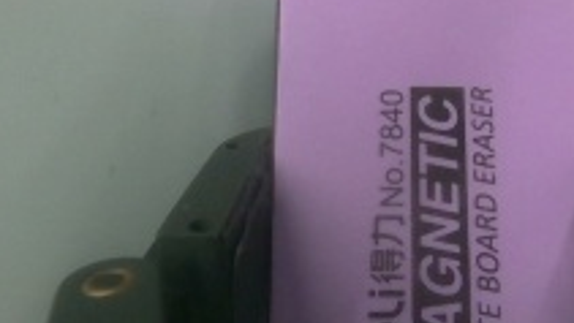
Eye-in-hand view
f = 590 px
camera-to-pixel (112, 196) distance: 10.6 cm
real distance pixel (14, 115) to the purple eraser at (433, 177): 6.5 cm
range to pixel (561, 128): 8.0 cm
camera depth of the purple eraser at (433, 177): 8.0 cm
